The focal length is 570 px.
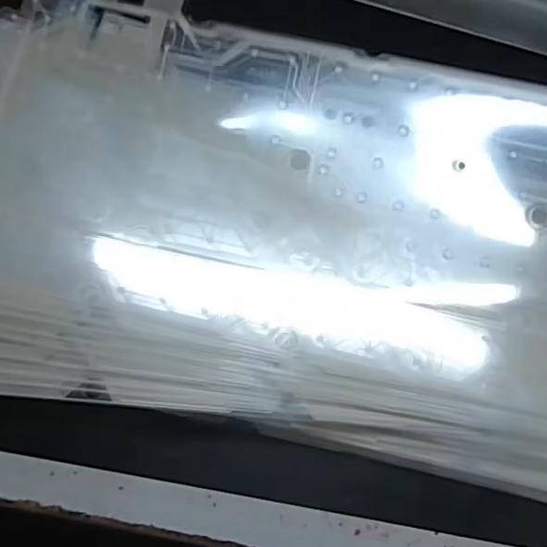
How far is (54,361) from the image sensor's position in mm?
263

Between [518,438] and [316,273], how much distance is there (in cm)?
13.0

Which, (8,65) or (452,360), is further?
(8,65)

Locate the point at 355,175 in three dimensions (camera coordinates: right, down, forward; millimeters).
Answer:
(43, -48, 283)

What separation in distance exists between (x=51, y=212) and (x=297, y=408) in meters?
0.143

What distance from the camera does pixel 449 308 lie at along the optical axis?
272 mm

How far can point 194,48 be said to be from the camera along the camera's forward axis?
29.6cm

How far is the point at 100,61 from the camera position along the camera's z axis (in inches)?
11.53

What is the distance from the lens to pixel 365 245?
0.277m

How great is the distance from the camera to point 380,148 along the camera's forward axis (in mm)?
284

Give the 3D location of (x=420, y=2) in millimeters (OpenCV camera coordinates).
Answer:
(99, -178, 375)

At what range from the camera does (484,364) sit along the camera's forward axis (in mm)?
264

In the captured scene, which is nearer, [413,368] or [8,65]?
[413,368]

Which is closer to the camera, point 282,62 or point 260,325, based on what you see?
point 260,325

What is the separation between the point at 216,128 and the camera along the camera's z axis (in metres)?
0.286

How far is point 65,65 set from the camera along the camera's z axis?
29.0 centimetres

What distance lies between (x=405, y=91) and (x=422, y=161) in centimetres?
3.7

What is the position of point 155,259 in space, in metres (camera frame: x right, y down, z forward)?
(-0.052, -0.006, 0.266)

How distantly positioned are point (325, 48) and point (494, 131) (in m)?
0.096

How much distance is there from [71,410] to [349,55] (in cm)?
22.7

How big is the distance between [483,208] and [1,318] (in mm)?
232
